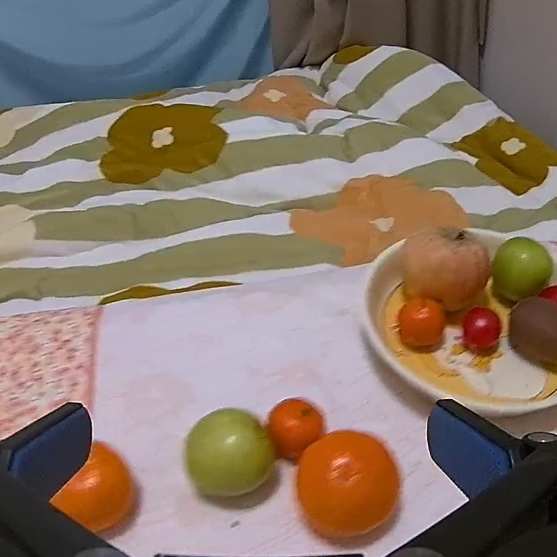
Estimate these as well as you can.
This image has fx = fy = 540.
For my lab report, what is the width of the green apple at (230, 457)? 0.052m
